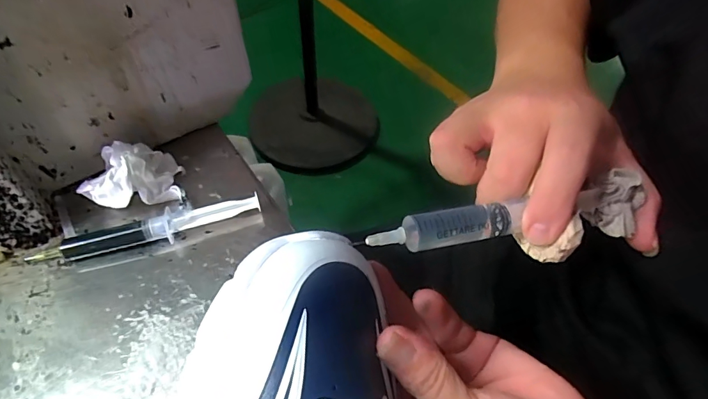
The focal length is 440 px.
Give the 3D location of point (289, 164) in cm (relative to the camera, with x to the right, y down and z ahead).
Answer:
(-18.4, -9.9, 124.4)

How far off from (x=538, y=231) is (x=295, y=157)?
3.552 feet

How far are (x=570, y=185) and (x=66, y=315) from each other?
32.3 cm

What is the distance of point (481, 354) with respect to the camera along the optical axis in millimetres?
234

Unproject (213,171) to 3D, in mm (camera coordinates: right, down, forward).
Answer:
(-122, -25, 378)

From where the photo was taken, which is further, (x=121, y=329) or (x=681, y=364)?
(x=121, y=329)

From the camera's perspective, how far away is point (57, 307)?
0.300 meters

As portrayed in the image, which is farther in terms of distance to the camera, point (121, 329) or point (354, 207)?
point (354, 207)

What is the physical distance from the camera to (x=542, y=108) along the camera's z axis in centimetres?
22.9

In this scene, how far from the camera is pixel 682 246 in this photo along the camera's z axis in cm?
22.7

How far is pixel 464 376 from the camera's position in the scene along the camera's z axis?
0.228m

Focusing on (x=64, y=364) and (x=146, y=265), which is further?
(x=146, y=265)

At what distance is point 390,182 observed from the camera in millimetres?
1267

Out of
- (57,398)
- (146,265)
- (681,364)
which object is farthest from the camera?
(146,265)

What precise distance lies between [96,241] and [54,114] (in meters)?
0.097

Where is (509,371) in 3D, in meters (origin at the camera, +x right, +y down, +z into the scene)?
(0.078, 0.086, 0.224)

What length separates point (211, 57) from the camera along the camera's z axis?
0.359 meters

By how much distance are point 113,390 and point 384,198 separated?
3.333 feet

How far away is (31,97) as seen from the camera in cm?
29.4

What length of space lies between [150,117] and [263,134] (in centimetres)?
88.8

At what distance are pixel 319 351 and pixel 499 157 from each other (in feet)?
0.422

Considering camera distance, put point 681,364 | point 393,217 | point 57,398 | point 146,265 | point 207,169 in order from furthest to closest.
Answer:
point 393,217 > point 207,169 > point 146,265 > point 57,398 > point 681,364

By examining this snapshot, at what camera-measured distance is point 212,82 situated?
1.235 ft
